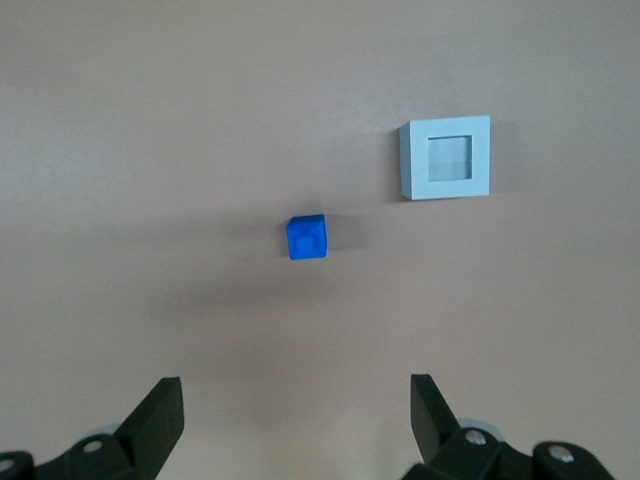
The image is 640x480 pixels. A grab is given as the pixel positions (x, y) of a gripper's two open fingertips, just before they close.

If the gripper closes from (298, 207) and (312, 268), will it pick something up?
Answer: Yes

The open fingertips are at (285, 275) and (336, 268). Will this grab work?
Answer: No

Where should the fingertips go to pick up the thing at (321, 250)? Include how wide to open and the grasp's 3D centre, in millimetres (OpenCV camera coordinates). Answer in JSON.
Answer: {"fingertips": [[281, 240], [333, 235]], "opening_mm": 67, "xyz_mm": [-22, -3, 492]}

